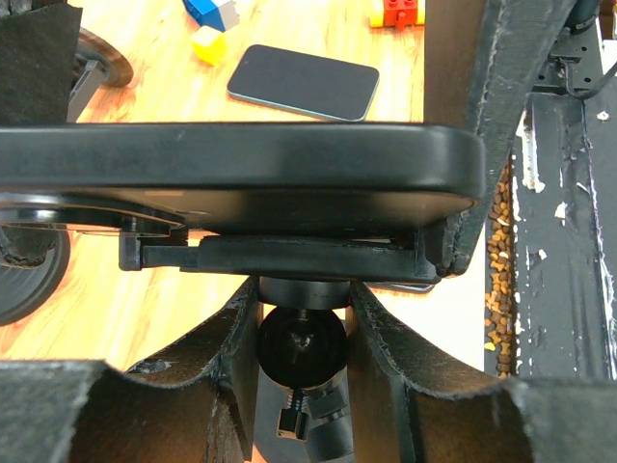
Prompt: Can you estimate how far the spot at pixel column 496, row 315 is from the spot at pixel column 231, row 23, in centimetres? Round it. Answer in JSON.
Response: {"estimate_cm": 41}

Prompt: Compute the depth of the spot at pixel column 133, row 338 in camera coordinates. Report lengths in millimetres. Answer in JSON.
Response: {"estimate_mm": 332}

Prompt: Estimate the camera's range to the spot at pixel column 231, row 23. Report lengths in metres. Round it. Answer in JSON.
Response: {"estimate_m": 0.47}

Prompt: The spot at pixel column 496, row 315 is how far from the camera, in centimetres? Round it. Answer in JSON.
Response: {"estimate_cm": 32}

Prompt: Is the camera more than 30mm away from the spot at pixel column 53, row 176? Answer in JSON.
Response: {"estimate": true}

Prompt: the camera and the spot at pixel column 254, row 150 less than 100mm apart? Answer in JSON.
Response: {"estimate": true}

